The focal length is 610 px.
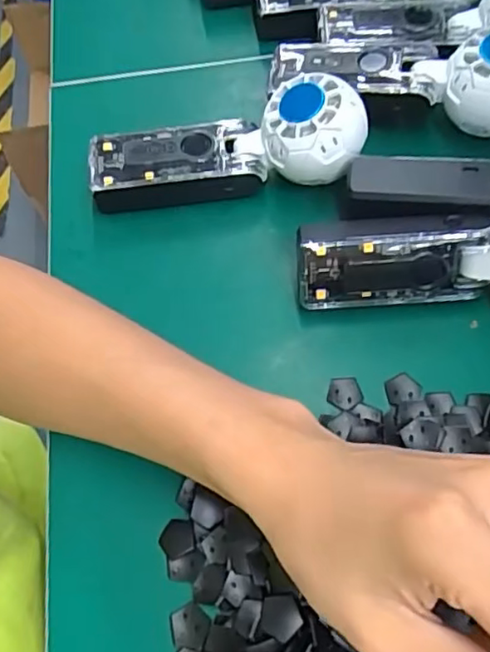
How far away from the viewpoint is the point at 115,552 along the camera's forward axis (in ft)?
1.102

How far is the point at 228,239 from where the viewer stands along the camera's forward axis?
0.384 metres

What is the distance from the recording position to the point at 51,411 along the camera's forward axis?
30.0 centimetres

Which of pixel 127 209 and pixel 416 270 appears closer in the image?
pixel 416 270

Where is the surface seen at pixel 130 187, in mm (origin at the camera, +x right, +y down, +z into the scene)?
(-69, -84, 372)

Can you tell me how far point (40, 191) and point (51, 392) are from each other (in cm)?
85.8

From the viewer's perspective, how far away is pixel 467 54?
36.5 cm

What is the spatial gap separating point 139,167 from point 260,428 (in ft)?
0.672

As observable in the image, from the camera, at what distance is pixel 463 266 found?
0.331 metres

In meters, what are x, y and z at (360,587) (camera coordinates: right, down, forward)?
(0.037, 0.085, 0.196)

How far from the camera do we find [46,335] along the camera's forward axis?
11.08 inches

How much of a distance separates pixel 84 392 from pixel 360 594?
0.485 ft

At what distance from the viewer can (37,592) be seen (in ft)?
1.472

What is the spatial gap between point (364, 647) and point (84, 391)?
0.511 ft

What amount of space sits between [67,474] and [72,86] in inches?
10.94

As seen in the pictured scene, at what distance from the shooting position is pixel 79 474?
341mm

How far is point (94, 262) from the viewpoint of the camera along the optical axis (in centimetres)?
38.6

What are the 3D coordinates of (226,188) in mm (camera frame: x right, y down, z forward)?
(-12, -85, 381)

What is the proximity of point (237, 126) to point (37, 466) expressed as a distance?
0.325m
